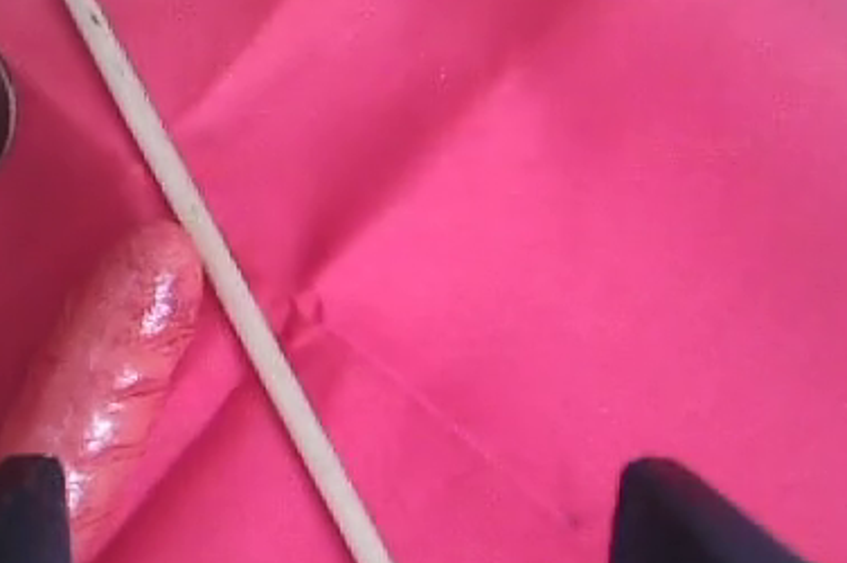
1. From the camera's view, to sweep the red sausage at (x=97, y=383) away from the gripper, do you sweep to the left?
yes
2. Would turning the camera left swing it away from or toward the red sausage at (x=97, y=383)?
toward
